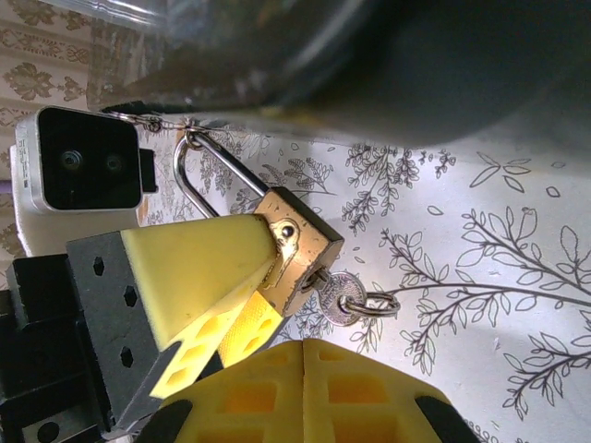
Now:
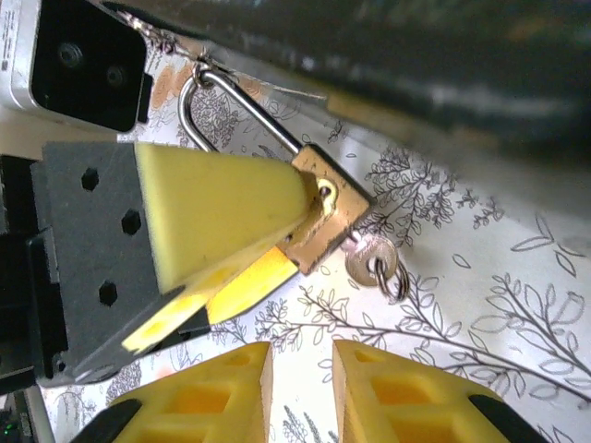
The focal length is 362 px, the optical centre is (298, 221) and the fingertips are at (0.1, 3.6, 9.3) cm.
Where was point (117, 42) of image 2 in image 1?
[109, 136]
